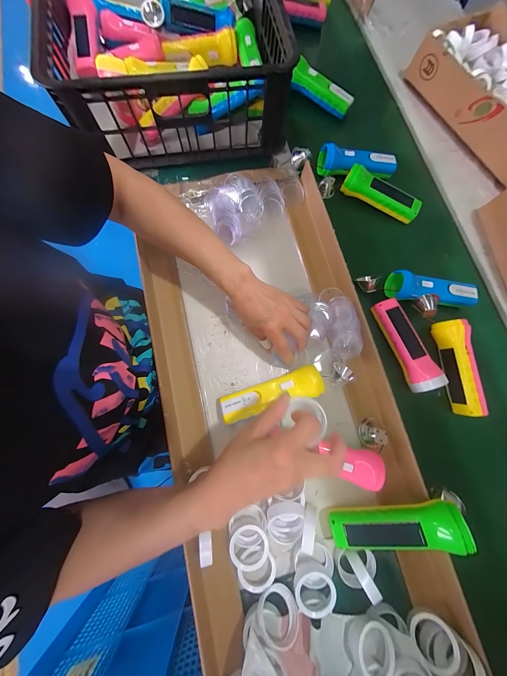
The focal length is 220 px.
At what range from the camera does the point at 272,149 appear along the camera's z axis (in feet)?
1.59

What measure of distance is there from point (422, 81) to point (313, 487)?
2.953 ft

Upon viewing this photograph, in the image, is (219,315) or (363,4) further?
(363,4)

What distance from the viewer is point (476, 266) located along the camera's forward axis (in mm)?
441

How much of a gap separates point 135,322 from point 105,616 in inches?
34.13

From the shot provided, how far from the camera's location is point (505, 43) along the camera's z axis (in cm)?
50.3

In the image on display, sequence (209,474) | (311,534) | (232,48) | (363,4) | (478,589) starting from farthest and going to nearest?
(363,4)
(232,48)
(478,589)
(311,534)
(209,474)

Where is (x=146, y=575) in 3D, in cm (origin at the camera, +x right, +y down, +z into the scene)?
(-35.6, 79.0, 74.3)

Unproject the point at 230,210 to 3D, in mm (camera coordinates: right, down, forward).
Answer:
(-44, -238, 417)

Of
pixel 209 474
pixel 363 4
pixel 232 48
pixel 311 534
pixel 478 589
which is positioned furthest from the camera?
pixel 363 4

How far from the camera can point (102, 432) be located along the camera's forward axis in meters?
0.24

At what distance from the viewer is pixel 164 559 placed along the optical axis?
79.1cm

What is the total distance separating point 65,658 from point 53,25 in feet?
4.26

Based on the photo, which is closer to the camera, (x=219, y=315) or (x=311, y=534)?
(x=311, y=534)

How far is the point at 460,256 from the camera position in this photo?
17.81 inches

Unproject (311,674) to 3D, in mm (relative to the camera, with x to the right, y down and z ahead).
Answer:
(71, 411, 273)

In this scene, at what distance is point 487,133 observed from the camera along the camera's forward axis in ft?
1.53

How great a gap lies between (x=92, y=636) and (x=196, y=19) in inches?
57.52

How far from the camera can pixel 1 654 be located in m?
0.17

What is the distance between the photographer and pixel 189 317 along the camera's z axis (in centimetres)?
39.7

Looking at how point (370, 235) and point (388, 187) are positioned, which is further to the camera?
point (370, 235)

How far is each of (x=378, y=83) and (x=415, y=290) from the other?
1.933ft

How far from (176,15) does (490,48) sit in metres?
0.69
